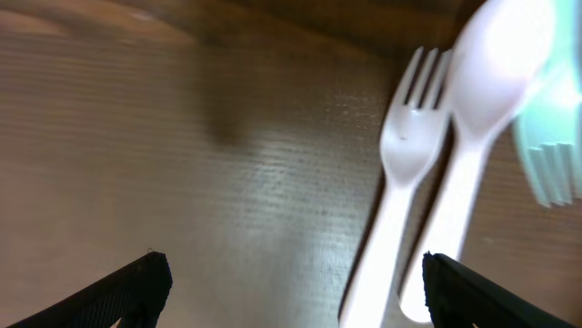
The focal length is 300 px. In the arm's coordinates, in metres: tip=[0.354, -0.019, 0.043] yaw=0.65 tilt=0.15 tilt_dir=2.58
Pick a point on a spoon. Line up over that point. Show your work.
Spoon: at (502, 48)
Going straight down, the gripper lands at: (296, 197)
Offset right in the picture ≈ 0.078 m
Offset up in the picture ≈ 0.070 m
Picture right, in the arm's axes = (cos(yaw), sin(yaw)) = (cos(0.65), sin(0.65)) = (0.796, 0.605)
Picture up, in the arm's axes = (-sin(yaw), cos(yaw)) = (-0.605, 0.796)
Move = offset right × picture right + offset up × picture up = 0.078 × (0.796, 0.605) + 0.070 × (-0.605, 0.796) = (0.020, 0.103) m
Target = tip + move = (0.354, -0.019) + (0.020, 0.103) = (0.374, 0.084) m
Distance to move = √(0.020² + 0.103²) = 0.105 m
Already lined up (within 0.02 m)? 0.105 ≥ 0.02, so no
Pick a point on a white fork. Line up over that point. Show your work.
White fork: at (416, 122)
Going straight down, the gripper lands at: (296, 197)
Offset right in the picture ≈ 0.052 m
Offset up in the picture ≈ 0.040 m
Picture right, in the arm's axes = (cos(yaw), sin(yaw)) = (cos(0.65), sin(0.65)) = (0.796, 0.605)
Picture up, in the arm's axes = (-sin(yaw), cos(yaw)) = (-0.605, 0.796)
Move = offset right × picture right + offset up × picture up = 0.052 × (0.796, 0.605) + 0.040 × (-0.605, 0.796) = (0.017, 0.063) m
Target = tip + move = (0.354, -0.019) + (0.017, 0.063) = (0.371, 0.044) m
Distance to move = √(0.017² + 0.063²) = 0.065 m
Already lined up (within 0.02 m)? 0.065 ≥ 0.02, so no
